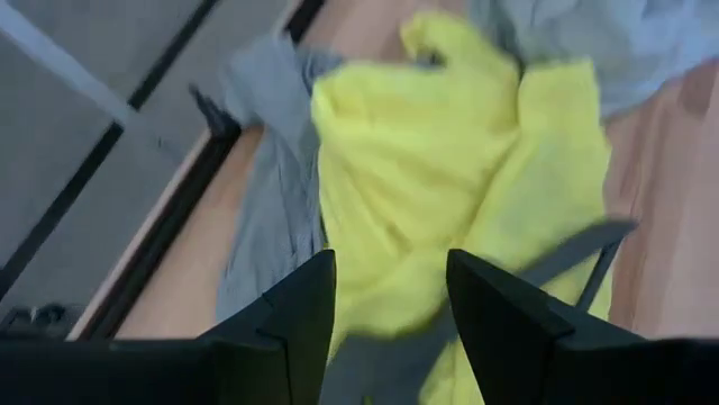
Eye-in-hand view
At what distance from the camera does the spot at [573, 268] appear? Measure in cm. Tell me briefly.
The estimated depth of the spot at [573, 268] from the camera is 28 cm.
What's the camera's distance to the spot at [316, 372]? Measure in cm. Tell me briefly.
The camera is separated from the spot at [316, 372] by 8 cm.
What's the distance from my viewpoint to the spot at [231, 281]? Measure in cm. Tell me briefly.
The spot at [231, 281] has a depth from the camera of 35 cm.
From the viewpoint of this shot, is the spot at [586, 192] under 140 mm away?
no
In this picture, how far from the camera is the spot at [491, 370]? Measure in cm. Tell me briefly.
The camera is separated from the spot at [491, 370] by 8 cm.
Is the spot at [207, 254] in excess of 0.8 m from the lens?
no
